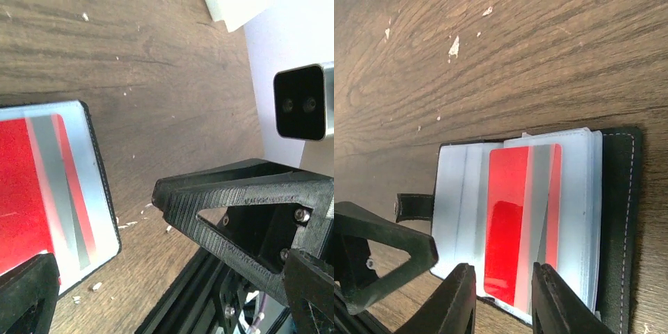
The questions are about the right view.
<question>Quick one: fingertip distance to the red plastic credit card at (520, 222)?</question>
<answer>roughly 5.9cm</answer>
